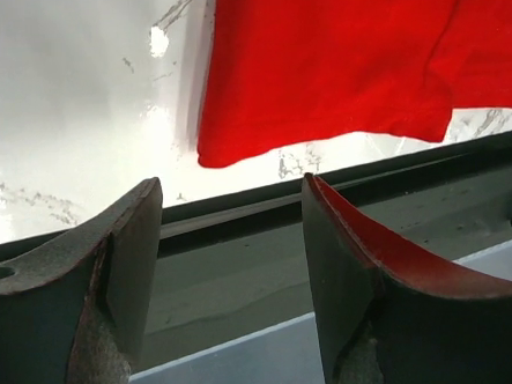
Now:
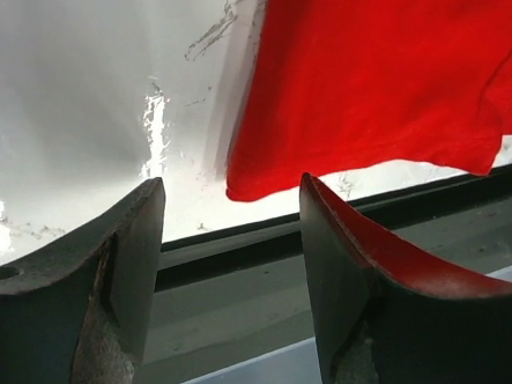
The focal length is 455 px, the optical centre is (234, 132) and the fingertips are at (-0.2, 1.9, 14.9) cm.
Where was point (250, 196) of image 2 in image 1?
[220, 162]
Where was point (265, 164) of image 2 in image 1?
[230, 133]
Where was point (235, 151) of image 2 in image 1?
[203, 122]
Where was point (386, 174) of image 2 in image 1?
[351, 146]
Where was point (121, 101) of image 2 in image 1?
[97, 75]
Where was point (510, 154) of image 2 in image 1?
[472, 129]
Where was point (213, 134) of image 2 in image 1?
[182, 106]
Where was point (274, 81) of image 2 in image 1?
[230, 55]
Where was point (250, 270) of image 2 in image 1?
[231, 242]
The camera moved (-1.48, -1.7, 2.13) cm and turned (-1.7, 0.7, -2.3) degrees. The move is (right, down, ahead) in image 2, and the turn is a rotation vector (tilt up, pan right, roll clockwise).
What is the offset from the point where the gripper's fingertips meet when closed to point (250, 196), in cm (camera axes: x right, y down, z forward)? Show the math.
Match in image 1: (220, 162)
Lens distortion: small
Corrected for the turn = (220, 162) rotated by (1.7, -0.7, 2.3) degrees = (214, 148)
Disparity in y = 148 − 196 = -48 px
Pixels from centre = 148 − 132 = 16 px
Depth = (focal length × move down − pixels from centre × move ahead) / disparity = (455 × (-1.7) − 16 × 2.13) / (-48) = (-773.5 − 34.08) / (-48) = -807.58 / (-48) = 16.8 cm
Right of the camera = (x − centre x) × depth / focal length = (250 − 234) × 16.8 / 455 = 0.6 cm
Down from the camera = (y − centre y) × depth / focal length = (196 − 132) × 16.8 / 455 = 2.4 cm
From the fingertips = (right, down, depth) − fingertips = (0.6, 2.4, 16.8) − (-0.2, 1.9, 14.9) = (0.8, 0.5, 1.9) cm
Would the fingertips close on that exact spot? maybe
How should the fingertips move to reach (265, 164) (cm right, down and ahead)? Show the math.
Match in image 1: (230, 133)
Lens distortion: small
Corrected for the turn = (230, 133) rotated by (1.7, -0.7, 2.3) degrees = (225, 119)
Disparity in y = 119 − 164 = -45 px
Pixels from centre = 119 − 132 = -13 px
Depth = (focal length × move down − pixels from centre × move ahead) / disparity = (455 × (-1.7) − (-13) × 2.13) / (-45) = (-773.5 − (-27.69)) / (-45) = -745.81 / (-45) = 16.6 cm
Right of the camera = (x − centre x) × depth / focal length = (265 − 234) × 16.6 / 455 = 1.1 cm
Down from the camera = (y − centre y) × depth / focal length = (164 − 132) × 16.6 / 455 = 1.2 cm
From the fingertips = (right, down, depth) − fingertips = (1.1, 1.2, 16.6) − (-0.2, 1.9, 14.9) = (1.3, -0.7, 1.7) cm
Would the fingertips close on that exact spot? no
